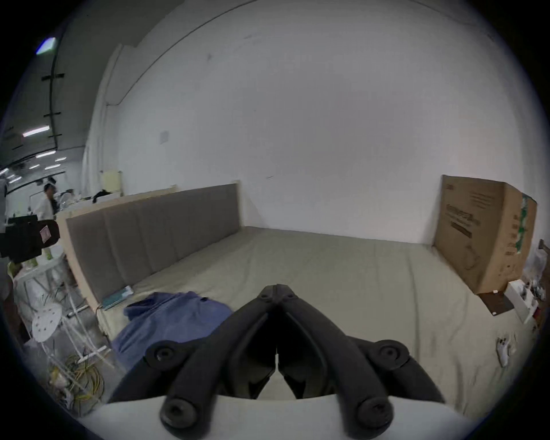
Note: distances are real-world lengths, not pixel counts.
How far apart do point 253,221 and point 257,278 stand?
2.333ft

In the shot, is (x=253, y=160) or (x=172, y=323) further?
(x=253, y=160)

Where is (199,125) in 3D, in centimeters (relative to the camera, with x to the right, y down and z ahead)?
(-71.4, -90.0, 126.5)

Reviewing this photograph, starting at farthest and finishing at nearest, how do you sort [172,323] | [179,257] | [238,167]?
[238,167]
[179,257]
[172,323]

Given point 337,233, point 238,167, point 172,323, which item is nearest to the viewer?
point 172,323

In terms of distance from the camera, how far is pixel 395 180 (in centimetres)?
82.6

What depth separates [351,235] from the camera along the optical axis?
3.376 feet

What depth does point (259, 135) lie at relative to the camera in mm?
1089

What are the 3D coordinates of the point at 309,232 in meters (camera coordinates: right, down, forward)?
(0.245, 0.088, 1.136)

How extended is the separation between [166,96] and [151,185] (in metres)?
1.22

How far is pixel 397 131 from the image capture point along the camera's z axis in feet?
2.39

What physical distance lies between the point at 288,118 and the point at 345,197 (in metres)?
0.66

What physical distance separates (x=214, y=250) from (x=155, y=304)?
48.9 centimetres

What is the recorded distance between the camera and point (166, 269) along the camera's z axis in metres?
0.66

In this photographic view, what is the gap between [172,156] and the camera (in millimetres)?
1501

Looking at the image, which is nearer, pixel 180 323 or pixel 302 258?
pixel 180 323

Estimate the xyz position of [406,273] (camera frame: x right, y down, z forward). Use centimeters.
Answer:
(60.0, 24.2, 55.7)

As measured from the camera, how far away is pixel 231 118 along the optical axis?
3.724ft

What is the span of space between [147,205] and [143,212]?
35 millimetres

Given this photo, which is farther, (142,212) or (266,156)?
(266,156)

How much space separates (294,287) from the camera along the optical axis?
22.46 inches

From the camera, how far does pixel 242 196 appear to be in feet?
4.20

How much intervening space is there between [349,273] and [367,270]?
0.313 feet
